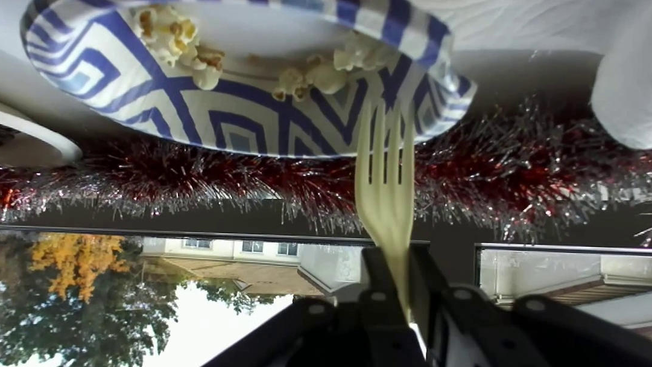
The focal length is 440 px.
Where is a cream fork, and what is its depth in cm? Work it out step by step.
Pixel: (386, 200)
Edges: (356, 210), (413, 210)
Apparent size = 413 - 356 = 57 px
Physical size ≈ 2.2 cm
Depth = focal length × physical size / apparent size = 440 × 2.2 / 57 = 17.0 cm
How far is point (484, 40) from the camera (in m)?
0.174
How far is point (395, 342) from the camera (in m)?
0.097
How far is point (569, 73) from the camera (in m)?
0.198
